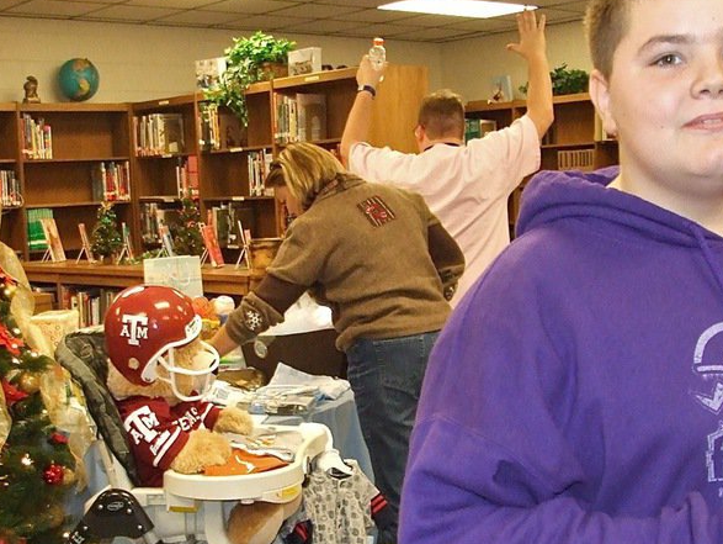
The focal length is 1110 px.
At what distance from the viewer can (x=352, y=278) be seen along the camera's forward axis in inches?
136

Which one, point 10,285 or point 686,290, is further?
point 10,285

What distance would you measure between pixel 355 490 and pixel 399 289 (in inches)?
30.7

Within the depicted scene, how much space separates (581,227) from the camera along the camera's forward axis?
109cm

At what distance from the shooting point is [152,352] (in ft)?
8.87

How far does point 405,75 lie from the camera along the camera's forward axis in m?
6.00

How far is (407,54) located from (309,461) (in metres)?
9.36

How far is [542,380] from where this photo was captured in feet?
3.20

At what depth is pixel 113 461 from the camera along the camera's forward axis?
2786mm

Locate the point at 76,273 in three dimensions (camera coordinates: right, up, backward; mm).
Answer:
(-1730, -13, -6760)

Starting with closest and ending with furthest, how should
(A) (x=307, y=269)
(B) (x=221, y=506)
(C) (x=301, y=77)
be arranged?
1. (B) (x=221, y=506)
2. (A) (x=307, y=269)
3. (C) (x=301, y=77)

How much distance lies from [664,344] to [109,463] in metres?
2.05

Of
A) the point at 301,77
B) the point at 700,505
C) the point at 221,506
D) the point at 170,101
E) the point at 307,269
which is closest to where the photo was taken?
the point at 700,505

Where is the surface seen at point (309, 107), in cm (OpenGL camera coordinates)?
(-32, 100, -697)

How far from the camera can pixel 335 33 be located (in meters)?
10.8

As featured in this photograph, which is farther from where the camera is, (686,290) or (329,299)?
(329,299)

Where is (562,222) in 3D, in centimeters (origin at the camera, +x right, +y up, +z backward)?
(20, 5, -111)

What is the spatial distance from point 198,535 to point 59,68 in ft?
24.1

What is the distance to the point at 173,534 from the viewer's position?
104 inches

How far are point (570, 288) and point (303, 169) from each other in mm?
2551

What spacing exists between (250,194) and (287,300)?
4.42m

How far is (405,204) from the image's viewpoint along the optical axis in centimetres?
355
